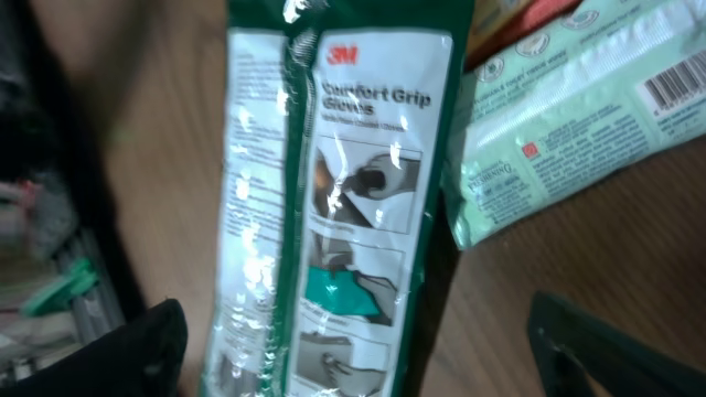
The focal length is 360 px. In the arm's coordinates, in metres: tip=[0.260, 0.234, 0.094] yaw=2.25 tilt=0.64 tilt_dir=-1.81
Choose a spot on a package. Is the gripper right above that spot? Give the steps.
Package: pixel (585, 99)
Going straight down, the gripper lands at: (419, 282)
Offset right in the image ≈ 0.068 m
Offset up in the image ≈ 0.078 m
Image right, in the arm's axes = (cos(yaw), sin(yaw)) = (cos(2.25), sin(2.25)) = (-0.628, 0.778)
Image up, in the arm's axes = (-sin(yaw), cos(yaw)) = (-0.778, -0.628)
Move = offset right * image right + offset up * image up = 0.068 * (-0.628, 0.778) + 0.078 * (-0.778, -0.628) = (-0.103, 0.004) m
Goal = tip + move = (0.260, 0.234) + (-0.103, 0.004) = (0.157, 0.238) m
Length of the move = sqrt((-0.103)^2 + 0.004^2) = 0.103 m
Lined up (within 0.02 m)? 0.103 >= 0.02, so no
